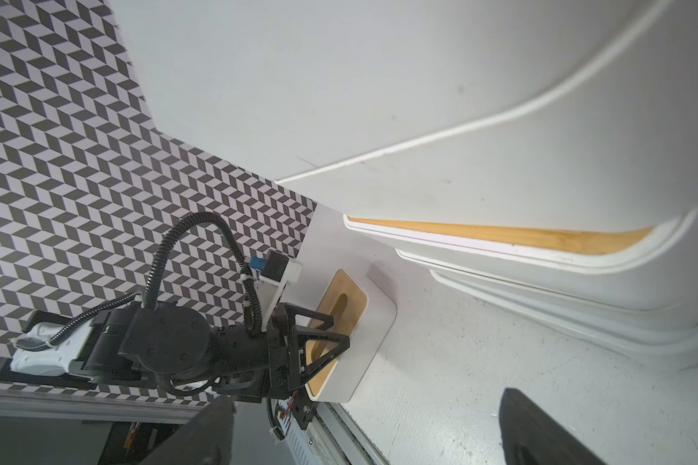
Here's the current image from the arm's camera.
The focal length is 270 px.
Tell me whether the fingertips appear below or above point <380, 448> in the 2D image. Above.
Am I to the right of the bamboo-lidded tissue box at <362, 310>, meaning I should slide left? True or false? False.
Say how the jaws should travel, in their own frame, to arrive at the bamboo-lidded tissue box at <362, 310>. 2.1 centimeters right / 15.4 centimeters down / 24.9 centimeters forward.
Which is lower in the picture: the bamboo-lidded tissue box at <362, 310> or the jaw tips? The jaw tips.
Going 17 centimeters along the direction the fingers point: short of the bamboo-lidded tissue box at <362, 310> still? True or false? True.
